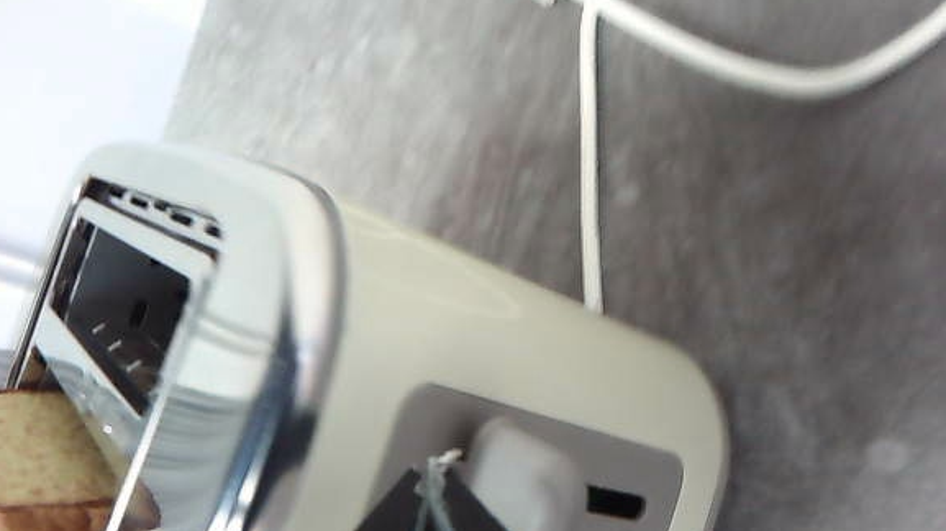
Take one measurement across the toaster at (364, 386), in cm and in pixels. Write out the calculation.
Physical span ≈ 25.4 cm
Edge pixels: (20, 387), (710, 385)
Span in the image = √((710 - 20)² + (387 - 385)²) = 690 px
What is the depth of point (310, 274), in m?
0.148
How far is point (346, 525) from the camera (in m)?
0.156
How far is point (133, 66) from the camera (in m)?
1.049
